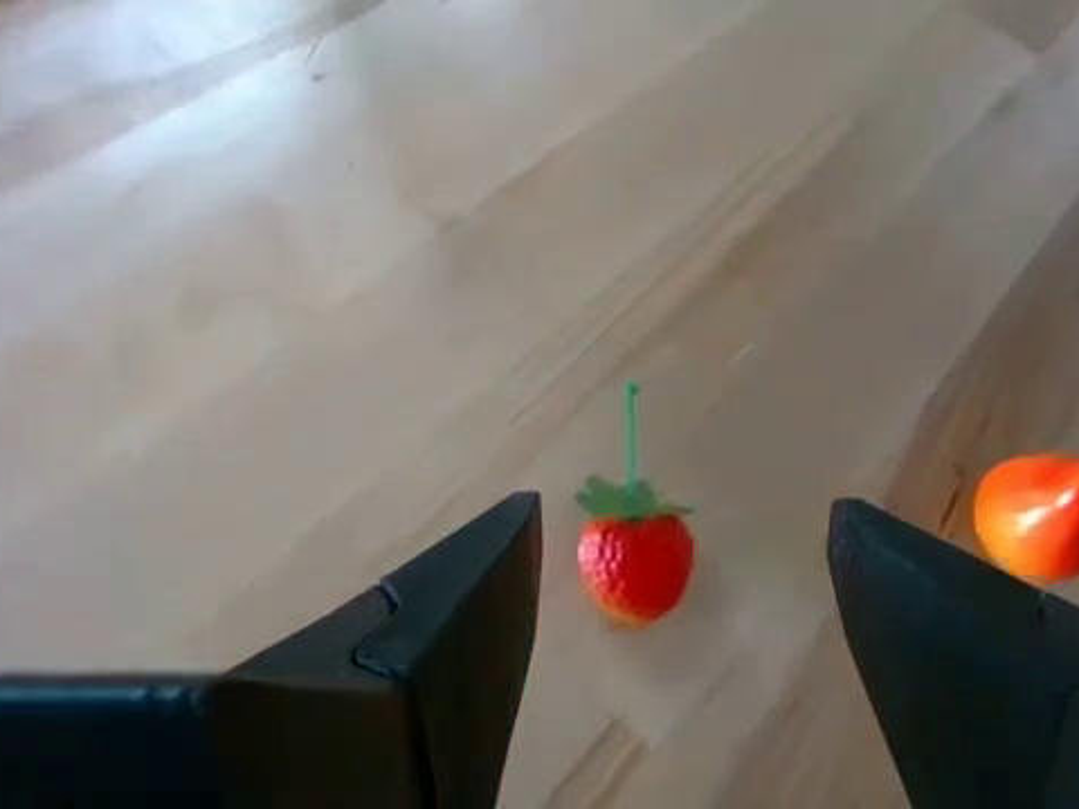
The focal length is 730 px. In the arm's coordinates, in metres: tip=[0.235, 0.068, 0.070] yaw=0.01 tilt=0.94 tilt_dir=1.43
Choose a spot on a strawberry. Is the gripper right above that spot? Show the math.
Strawberry: at (632, 558)
Spot straight below the gripper: (610, 649)
Error right in the picture ≈ 0.002 m
Error up in the picture ≈ 0.016 m
Picture right, in the arm's axes = (cos(yaw), sin(yaw)) = (cos(0.01), sin(0.01)) = (1.000, 0.010)
Picture up, in the arm's axes = (-sin(yaw), cos(yaw)) = (-0.010, 1.000)
Move = error right × picture right + error up × picture up = 0.002 × (1.000, 0.010) + 0.016 × (-0.010, 1.000) = (0.002, 0.016) m
Goal = tip + move = (0.235, 0.068) + (0.002, 0.016) = (0.237, 0.084) m
Length of the move = √(0.002² + 0.016²) = 0.016 m
Lined up (within 0.02 m)? 0.016 < 0.02, so yes
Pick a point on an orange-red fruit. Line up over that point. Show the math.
Orange-red fruit: at (1046, 515)
Spot straight below the gripper: (610, 649)
Error right in the picture ≈ 0.097 m
Error up in the picture ≈ 0.027 m
Picture right, in the arm's axes = (cos(yaw), sin(yaw)) = (cos(0.01), sin(0.01)) = (1.000, 0.010)
Picture up, in the arm's axes = (-sin(yaw), cos(yaw)) = (-0.010, 1.000)
Move = error right × picture right + error up × picture up = 0.097 × (1.000, 0.010) + 0.027 × (-0.010, 1.000) = (0.097, 0.028) m
Goal = tip + move = (0.235, 0.068) + (0.097, 0.028) = (0.332, 0.096) m
Length of the move = √(0.097² + 0.028²) = 0.101 m
Lined up before the move (within 0.02 m)? 0.101 ≥ 0.02, so no
